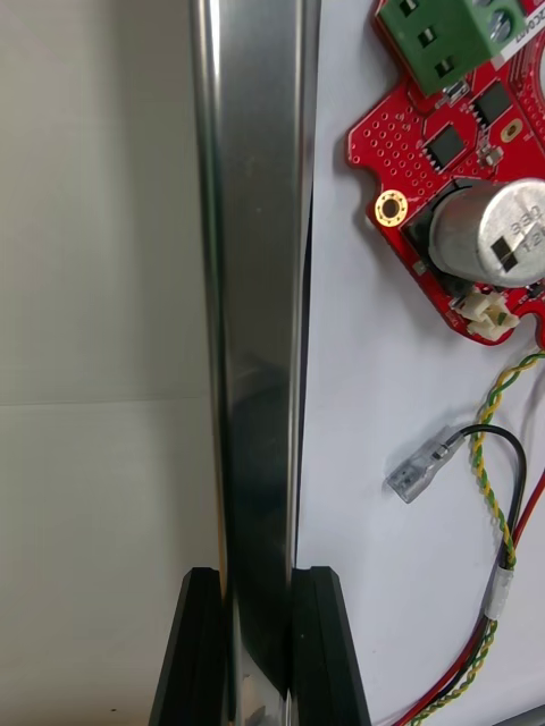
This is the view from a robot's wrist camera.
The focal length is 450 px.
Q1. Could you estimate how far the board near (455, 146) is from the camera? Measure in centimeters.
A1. 10.8 centimeters

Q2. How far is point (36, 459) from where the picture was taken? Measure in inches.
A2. 4.8 inches

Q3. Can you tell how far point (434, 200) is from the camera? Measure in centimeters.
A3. 11.2 centimeters

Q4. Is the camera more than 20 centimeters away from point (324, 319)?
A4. No

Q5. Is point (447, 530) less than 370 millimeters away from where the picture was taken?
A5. Yes

